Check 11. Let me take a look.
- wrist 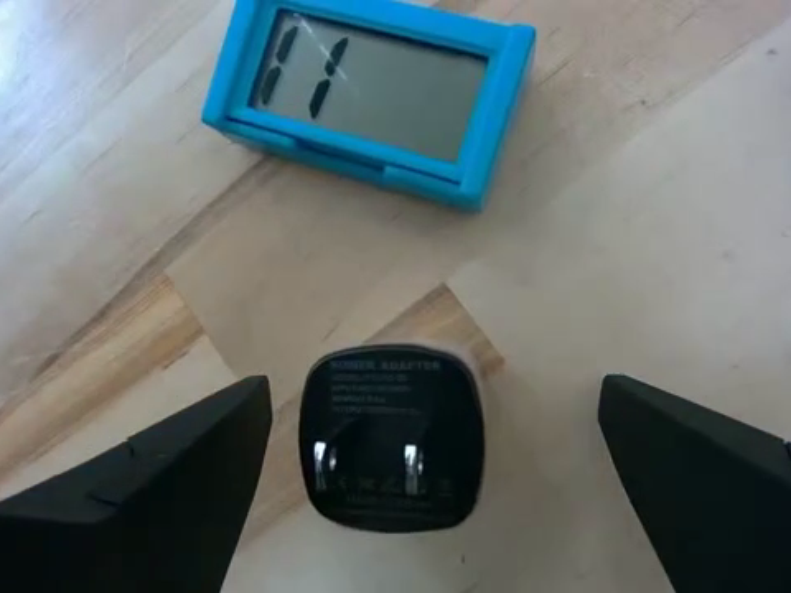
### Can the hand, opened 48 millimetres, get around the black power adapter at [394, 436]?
Yep.

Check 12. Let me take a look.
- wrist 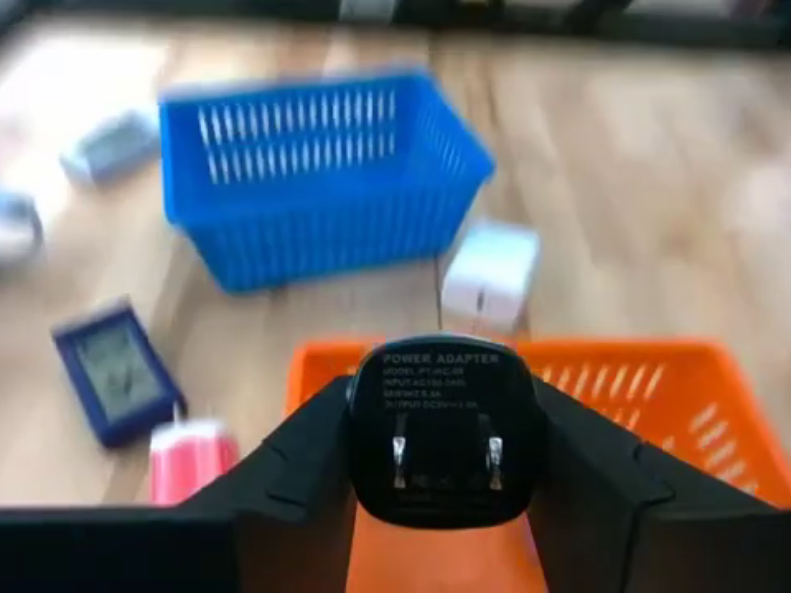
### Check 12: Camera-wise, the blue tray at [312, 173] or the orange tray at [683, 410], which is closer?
The orange tray.

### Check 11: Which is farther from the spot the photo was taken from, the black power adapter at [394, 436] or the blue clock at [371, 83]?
The blue clock.

